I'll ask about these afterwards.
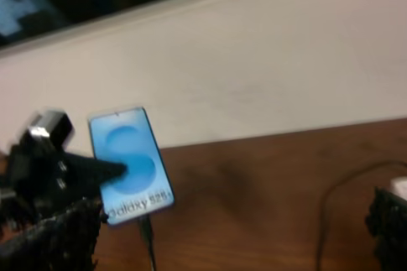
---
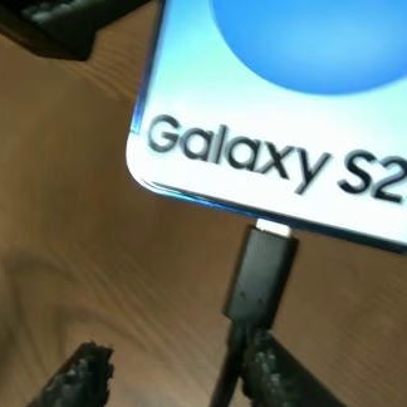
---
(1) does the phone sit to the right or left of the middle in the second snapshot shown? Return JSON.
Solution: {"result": "right"}
